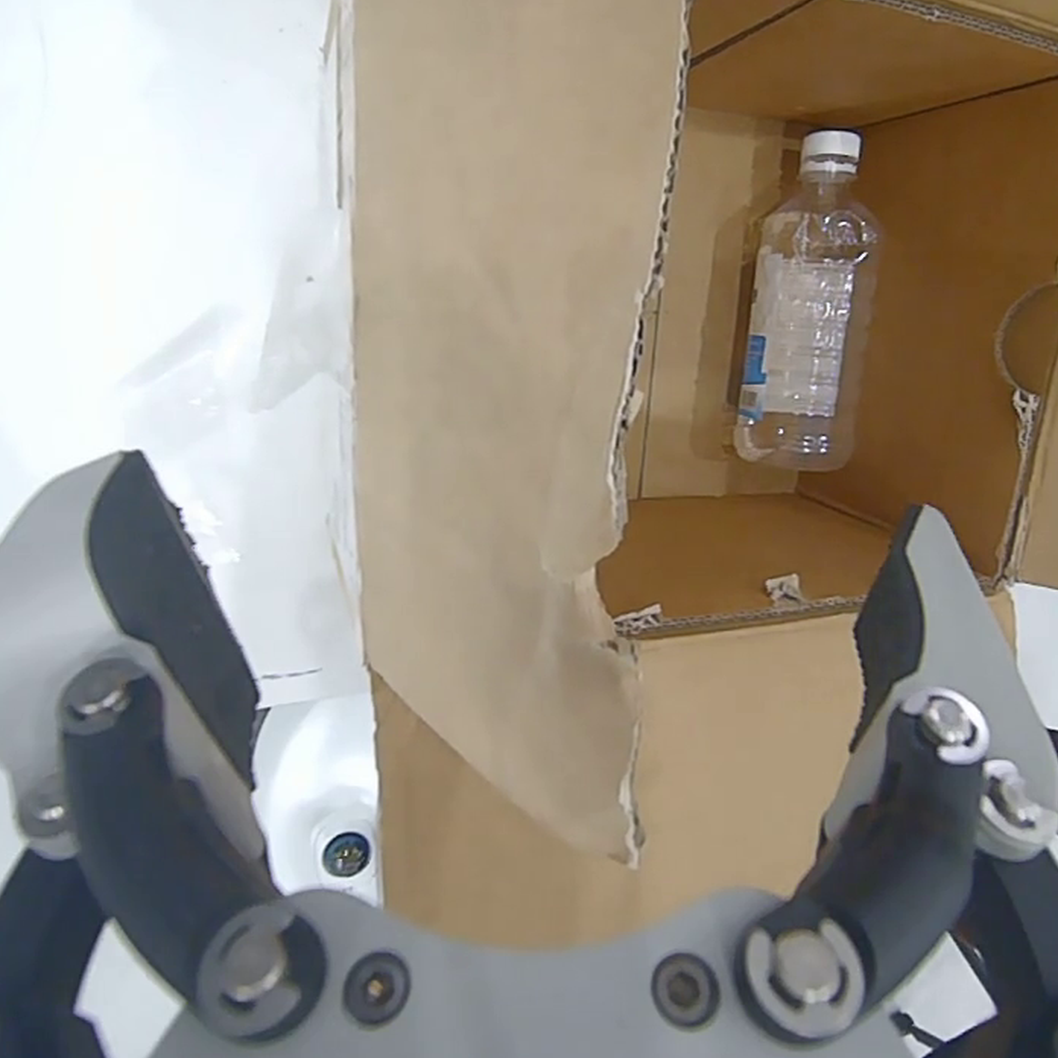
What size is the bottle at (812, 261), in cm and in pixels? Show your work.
Physical size ≈ 18.8 cm
Endpoints: (784, 470), (831, 129)
Size in pixels = √((831 − 784)² + (470 − 129)²) = 344 px
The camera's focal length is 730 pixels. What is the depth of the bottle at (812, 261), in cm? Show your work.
Depth = focal length × physical size / size in pixels = 730 × 18.8 / 344 = 39.9 cm
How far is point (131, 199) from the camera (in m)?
0.322
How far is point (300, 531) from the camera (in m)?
0.384
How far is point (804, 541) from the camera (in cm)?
37.8
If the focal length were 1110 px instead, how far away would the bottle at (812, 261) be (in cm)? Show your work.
Depth = focal length × physical size / size in pixels = 1110 × 18.8 / 344 = 60.7 cm
